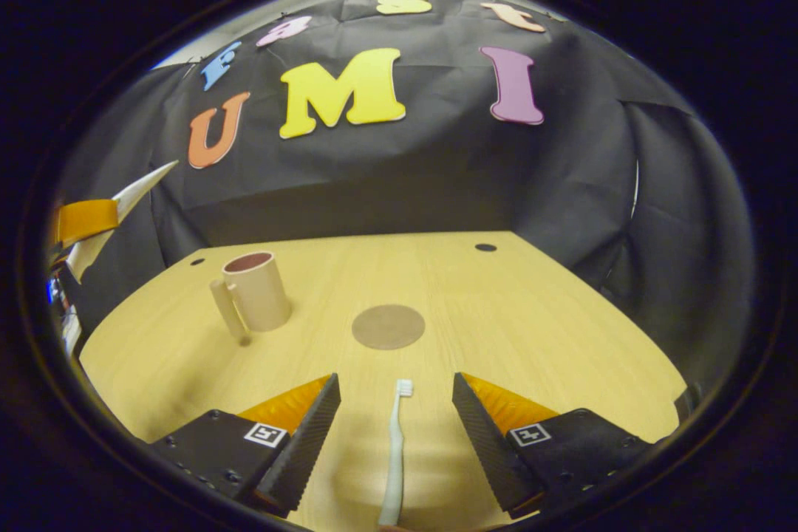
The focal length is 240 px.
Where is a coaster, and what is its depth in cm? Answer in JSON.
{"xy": [388, 326], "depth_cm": 29.3}
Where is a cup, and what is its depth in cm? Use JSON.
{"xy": [250, 296], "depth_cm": 24.6}
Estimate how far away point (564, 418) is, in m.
0.063
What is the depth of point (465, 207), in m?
0.604
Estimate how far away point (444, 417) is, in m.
0.169
